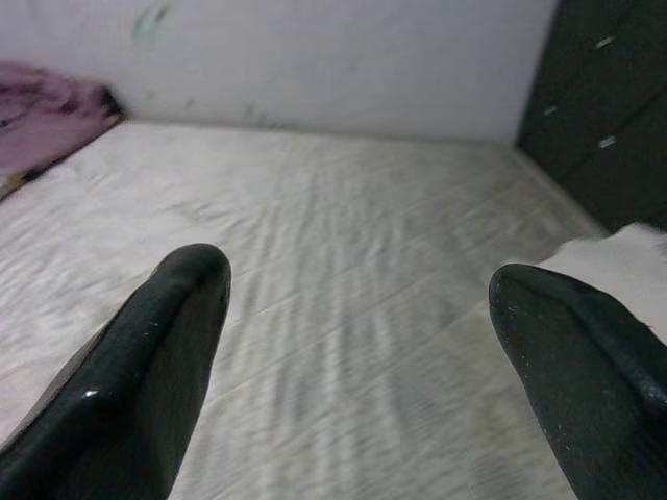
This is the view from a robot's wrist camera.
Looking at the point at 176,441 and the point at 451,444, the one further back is the point at 451,444.
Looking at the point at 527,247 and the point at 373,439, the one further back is the point at 527,247.
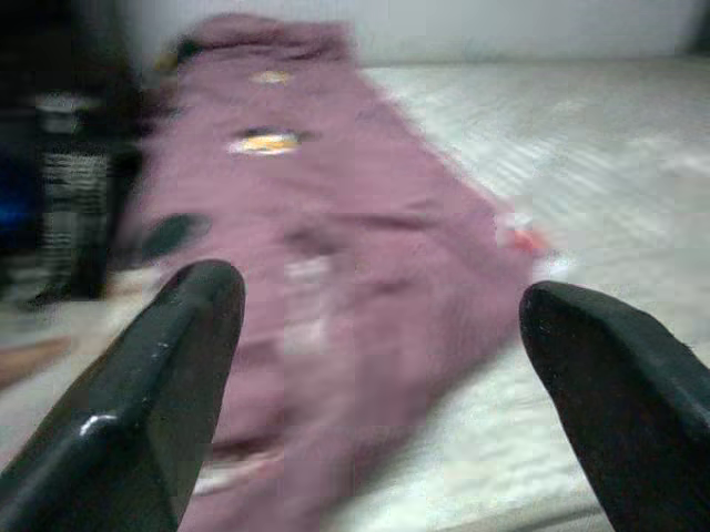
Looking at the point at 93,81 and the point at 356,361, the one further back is the point at 93,81.
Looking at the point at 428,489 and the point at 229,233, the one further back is the point at 229,233.
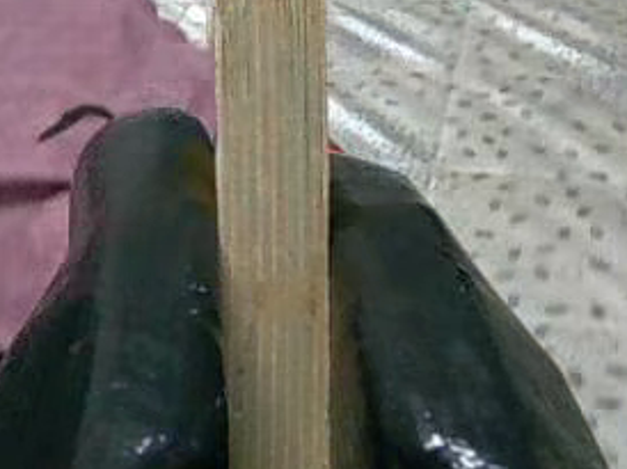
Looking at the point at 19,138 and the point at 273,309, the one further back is the point at 19,138.
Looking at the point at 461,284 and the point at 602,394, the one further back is the point at 602,394.
